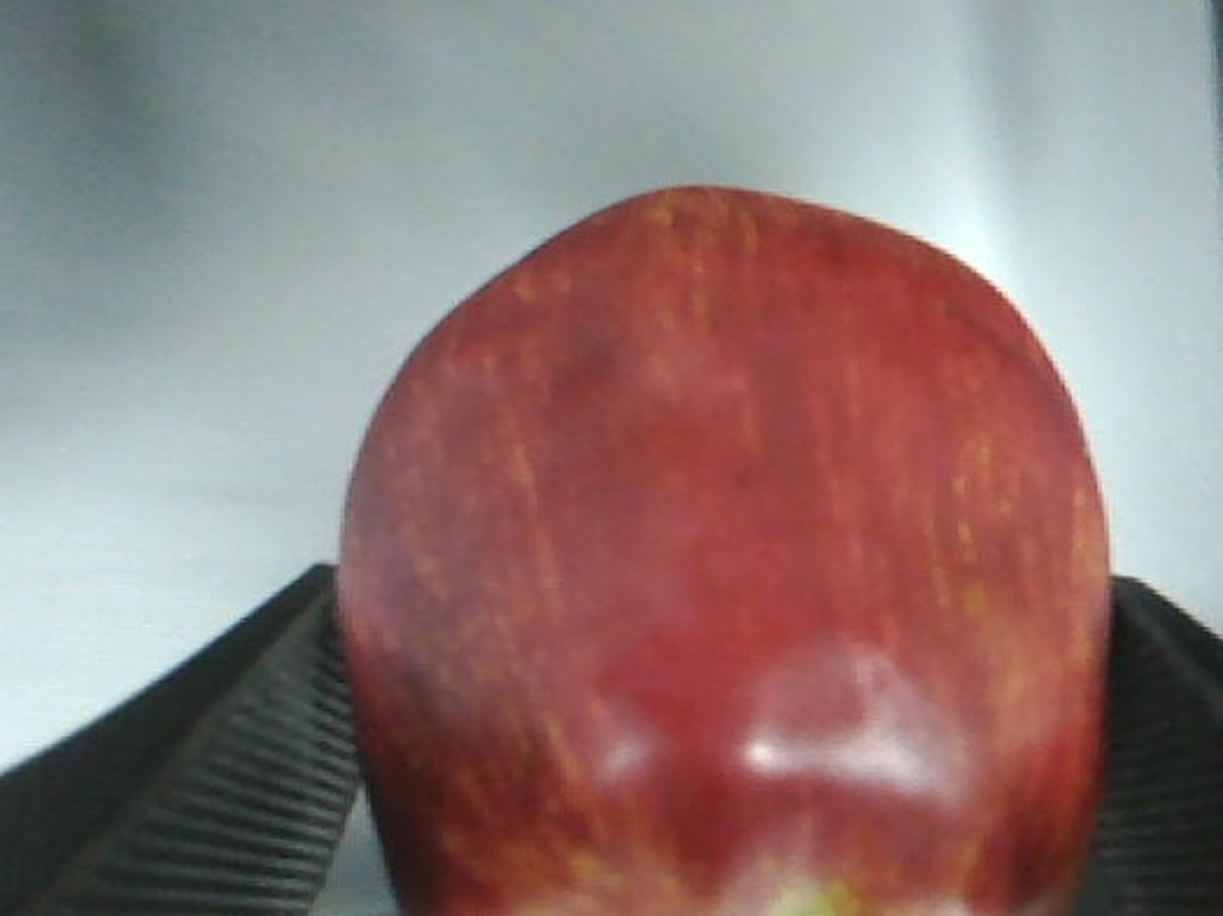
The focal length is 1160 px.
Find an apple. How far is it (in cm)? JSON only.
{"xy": [723, 565], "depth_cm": 8.7}
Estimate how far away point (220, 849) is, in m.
0.069
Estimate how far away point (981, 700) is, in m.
0.092
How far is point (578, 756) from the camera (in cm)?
8.6
